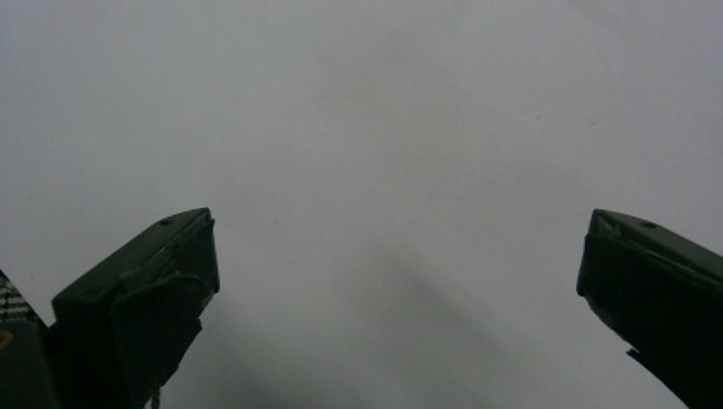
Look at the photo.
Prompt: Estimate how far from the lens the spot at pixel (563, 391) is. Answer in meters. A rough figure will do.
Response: ~0.14 meters

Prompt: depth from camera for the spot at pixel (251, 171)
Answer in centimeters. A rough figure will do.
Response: ~16 centimeters

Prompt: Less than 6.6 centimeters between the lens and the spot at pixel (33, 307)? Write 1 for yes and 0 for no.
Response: 0

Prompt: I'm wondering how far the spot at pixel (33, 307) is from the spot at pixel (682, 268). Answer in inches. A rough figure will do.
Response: ~8 inches

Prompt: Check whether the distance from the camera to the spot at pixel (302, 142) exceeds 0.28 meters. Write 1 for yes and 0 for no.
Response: 0

